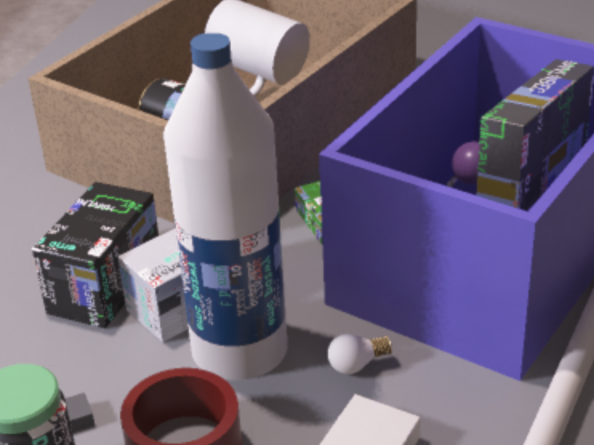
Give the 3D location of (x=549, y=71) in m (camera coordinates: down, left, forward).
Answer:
(-0.145, -0.243, 1.122)

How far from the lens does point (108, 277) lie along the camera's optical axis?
3.520 feet

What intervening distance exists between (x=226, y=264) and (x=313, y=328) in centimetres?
16.0

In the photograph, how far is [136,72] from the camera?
4.509 feet

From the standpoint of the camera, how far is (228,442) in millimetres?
918

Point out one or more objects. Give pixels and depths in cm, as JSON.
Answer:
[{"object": "hammer", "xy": [551, 421], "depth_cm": 93.6}, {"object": "bottle", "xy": [226, 216], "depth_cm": 92.1}, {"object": "box", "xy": [535, 135], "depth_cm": 103.9}]

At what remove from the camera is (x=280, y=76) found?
1283mm

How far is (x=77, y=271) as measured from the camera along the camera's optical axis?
105.5 centimetres

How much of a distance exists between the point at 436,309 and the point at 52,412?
1.154 feet

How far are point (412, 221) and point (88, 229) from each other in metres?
0.309

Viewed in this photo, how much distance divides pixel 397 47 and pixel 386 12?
0.049 meters

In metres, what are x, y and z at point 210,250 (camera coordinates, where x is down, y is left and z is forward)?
(0.023, 0.070, 0.942)

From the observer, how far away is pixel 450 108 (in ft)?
3.909

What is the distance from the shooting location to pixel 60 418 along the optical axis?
0.869 meters

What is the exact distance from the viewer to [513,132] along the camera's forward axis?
1016 mm
